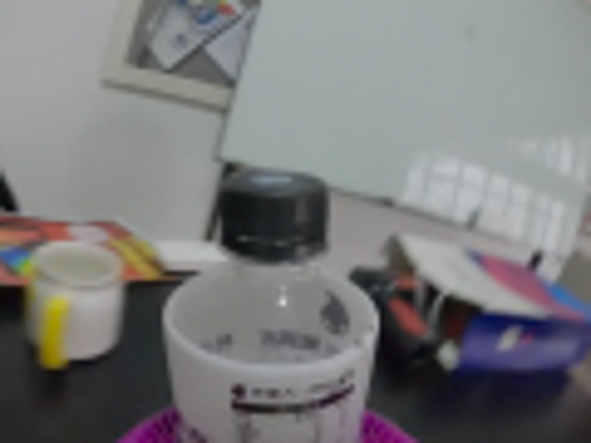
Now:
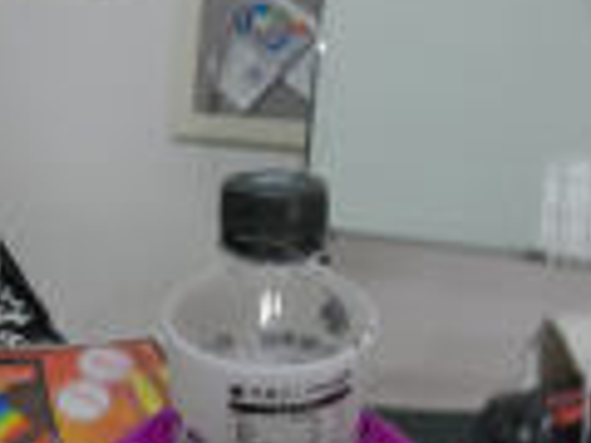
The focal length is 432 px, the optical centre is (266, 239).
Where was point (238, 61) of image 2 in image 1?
[171, 27]
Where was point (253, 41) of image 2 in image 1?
[186, 13]
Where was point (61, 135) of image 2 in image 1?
[2, 68]
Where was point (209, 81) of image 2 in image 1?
[143, 39]
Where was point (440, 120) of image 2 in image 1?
[329, 98]
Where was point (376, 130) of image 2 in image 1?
[282, 98]
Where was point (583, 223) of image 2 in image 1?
[427, 186]
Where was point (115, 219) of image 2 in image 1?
[39, 148]
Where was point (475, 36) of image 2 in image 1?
[366, 43]
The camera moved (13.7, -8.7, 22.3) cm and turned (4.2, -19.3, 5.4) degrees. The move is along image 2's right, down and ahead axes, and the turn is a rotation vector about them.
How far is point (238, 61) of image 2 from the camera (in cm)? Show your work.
Same point in image 1: (171, 27)
Lens distortion: too large to triangulate
Depth by eye ≈ 103.0 cm
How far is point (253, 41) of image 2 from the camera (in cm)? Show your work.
Same point in image 1: (186, 13)
Lens distortion: too large to triangulate
Depth by eye ≈ 101.1 cm
